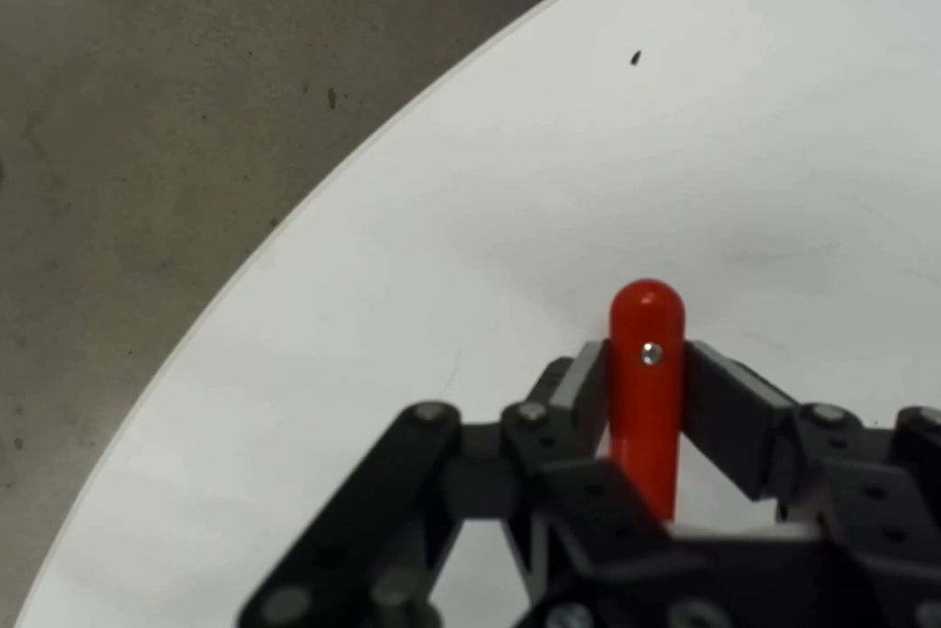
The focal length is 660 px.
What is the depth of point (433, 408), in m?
0.125
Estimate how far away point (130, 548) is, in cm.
20.8
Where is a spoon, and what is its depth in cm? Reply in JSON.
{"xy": [647, 421], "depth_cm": 15.9}
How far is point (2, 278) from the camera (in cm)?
102.0
